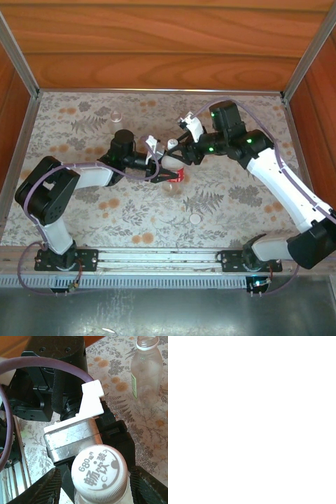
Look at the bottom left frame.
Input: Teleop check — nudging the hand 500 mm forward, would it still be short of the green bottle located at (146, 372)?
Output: No.
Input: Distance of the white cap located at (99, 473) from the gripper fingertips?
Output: roughly 26 mm
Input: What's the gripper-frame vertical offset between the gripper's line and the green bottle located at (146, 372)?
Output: That's 34 mm up, gripper frame.
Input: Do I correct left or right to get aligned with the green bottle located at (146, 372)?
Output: It's right for the green bottle located at (146, 372).
